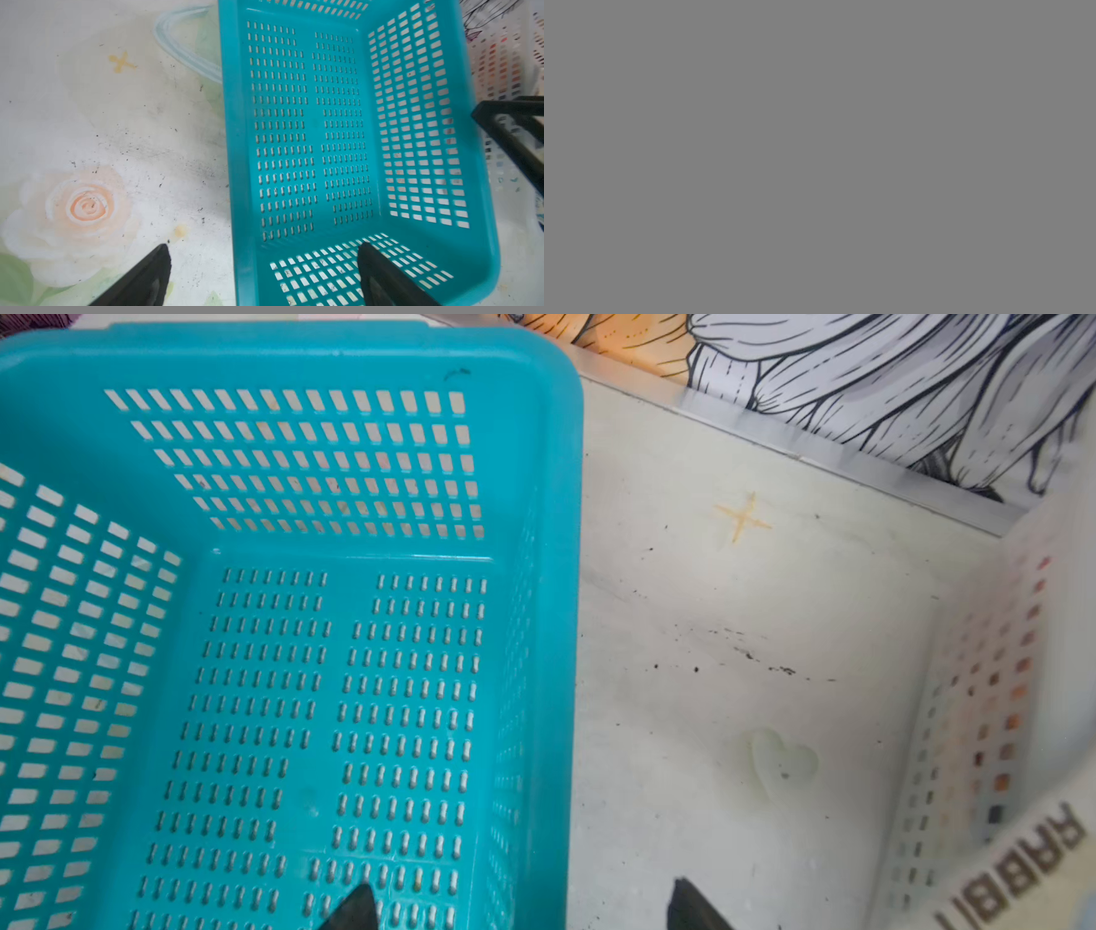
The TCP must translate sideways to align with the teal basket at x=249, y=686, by 154 millimetres left.
